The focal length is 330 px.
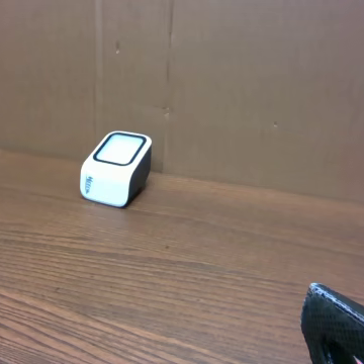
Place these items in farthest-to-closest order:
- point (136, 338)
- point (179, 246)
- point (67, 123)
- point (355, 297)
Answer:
point (67, 123) → point (179, 246) → point (355, 297) → point (136, 338)

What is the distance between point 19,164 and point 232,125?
0.432 m

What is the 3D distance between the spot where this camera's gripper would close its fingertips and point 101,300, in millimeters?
270

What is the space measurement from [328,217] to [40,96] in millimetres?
589

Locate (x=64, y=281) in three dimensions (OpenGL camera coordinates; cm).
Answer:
(-13.3, -11.2, -35.6)

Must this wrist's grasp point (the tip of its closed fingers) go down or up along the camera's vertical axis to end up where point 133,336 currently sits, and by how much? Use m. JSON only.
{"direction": "down", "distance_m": 0.111}

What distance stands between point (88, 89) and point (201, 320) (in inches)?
19.22

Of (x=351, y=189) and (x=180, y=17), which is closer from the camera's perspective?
(x=180, y=17)

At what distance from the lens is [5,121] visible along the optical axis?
70.5 centimetres

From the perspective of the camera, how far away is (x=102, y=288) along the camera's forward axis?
0.354 metres

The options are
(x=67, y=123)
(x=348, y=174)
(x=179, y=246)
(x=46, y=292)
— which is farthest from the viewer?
(x=67, y=123)

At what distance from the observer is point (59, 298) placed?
332 millimetres

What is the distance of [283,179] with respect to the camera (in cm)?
61.6

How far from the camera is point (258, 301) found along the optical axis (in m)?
0.363

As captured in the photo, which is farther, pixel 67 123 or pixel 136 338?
pixel 67 123

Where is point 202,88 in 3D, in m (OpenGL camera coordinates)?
(0.035, 0.165, -0.587)

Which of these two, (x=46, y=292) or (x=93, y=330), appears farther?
(x=46, y=292)

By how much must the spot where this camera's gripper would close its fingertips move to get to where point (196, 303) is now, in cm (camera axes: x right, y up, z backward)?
(2.6, -9.4, -25.5)

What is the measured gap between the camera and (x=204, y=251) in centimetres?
43.5

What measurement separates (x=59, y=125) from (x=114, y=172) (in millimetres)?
259

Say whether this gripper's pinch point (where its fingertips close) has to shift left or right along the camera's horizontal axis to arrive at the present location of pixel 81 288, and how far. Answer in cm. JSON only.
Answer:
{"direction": "left", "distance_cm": 9.9}

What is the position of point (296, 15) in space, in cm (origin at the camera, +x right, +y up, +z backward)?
(17.2, 25.2, -51.8)

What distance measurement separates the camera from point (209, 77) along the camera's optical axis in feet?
1.894

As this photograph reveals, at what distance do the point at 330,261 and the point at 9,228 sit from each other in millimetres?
434

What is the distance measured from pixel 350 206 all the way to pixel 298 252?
194 mm

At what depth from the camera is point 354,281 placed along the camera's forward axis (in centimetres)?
41.0

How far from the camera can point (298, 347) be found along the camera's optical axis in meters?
0.315
